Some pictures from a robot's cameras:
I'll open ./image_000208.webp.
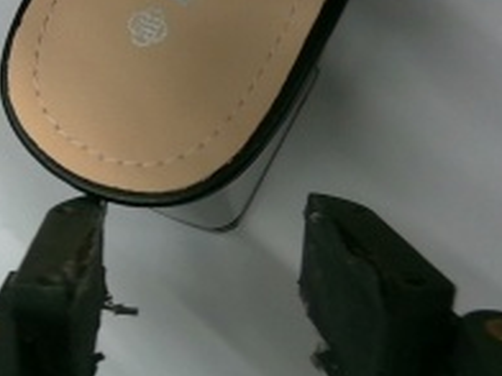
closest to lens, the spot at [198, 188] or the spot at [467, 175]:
the spot at [198, 188]
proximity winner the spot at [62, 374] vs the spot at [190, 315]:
the spot at [62, 374]
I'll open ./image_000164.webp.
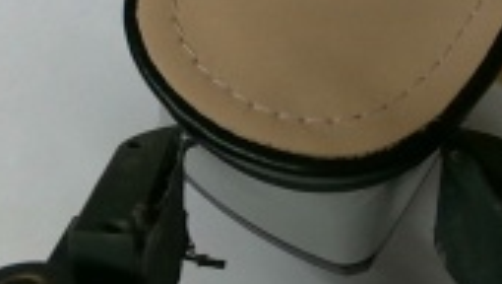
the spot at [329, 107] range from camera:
3.4 inches
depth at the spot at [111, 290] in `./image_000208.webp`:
5.6 inches
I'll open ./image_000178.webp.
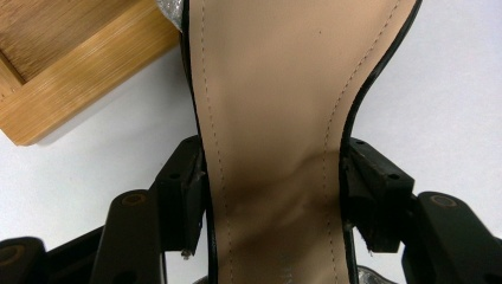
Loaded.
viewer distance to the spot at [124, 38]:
4.2 inches
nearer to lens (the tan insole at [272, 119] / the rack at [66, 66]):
the tan insole
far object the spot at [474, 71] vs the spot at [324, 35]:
the spot at [474, 71]
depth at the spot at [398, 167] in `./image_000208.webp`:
5.9 inches
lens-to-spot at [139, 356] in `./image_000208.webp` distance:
5.6 inches
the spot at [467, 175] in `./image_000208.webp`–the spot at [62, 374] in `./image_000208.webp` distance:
4.6 inches
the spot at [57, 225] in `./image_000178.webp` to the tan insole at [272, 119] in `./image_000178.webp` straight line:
5.2 inches
